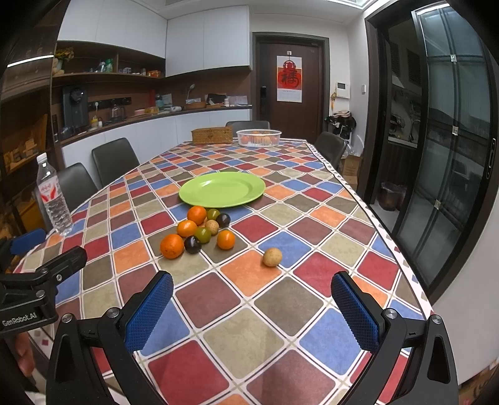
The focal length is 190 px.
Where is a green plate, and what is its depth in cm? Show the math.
Position in the image: (226, 189)
Edges: (179, 193), (264, 186)
Size in pixels = √((264 − 179)² + (193 − 186)²) = 85 px
True size ≈ 21.5 cm
Depth = focal length × true size ÷ size in pixels = 190 × 21.5 ÷ 85 = 48.1 cm
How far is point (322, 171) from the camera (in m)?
0.655
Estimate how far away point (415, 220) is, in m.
1.061
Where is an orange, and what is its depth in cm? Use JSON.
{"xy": [172, 245], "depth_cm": 27.1}
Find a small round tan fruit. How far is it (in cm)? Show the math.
Position in the image: (273, 256)
Edges: (263, 257), (282, 257)
Size in pixels = 282 − 263 = 19 px
True size ≈ 2.7 cm
Depth = focal length × true size ÷ size in pixels = 190 × 2.7 ÷ 19 = 27.0 cm
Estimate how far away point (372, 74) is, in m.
1.242
